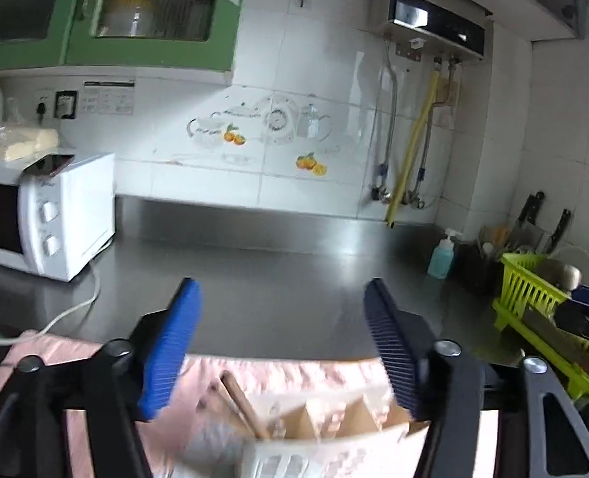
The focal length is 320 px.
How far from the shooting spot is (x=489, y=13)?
2.263 feet

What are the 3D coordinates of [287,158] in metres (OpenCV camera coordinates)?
(-0.021, -0.241, 0.946)

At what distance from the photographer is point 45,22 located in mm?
413

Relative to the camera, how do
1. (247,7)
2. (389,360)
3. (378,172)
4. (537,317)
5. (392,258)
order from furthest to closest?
(392,258) → (378,172) → (247,7) → (537,317) → (389,360)

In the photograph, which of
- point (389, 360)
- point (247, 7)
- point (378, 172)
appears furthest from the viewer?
point (378, 172)

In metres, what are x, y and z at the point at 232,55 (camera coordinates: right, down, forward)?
(-0.115, -0.341, 0.527)

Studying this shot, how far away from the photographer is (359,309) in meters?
0.748

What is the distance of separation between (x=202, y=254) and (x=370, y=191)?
56.9 cm

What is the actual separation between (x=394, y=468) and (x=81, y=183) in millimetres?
754

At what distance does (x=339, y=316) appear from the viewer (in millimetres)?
707

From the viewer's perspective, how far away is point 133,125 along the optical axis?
0.812m

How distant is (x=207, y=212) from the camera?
0.938 meters

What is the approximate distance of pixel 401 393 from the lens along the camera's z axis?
0.272 feet

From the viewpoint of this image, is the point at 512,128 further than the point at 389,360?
Yes

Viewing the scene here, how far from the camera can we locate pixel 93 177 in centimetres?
64.9

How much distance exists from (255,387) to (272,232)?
601 millimetres

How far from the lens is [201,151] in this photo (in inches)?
34.89

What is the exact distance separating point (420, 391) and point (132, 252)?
0.873m

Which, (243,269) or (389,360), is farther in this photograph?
(243,269)

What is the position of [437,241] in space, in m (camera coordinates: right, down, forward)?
(0.507, 0.020, 1.071)

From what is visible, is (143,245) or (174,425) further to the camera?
(143,245)

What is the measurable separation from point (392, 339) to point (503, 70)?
3.716 feet

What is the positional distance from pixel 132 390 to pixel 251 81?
0.917m
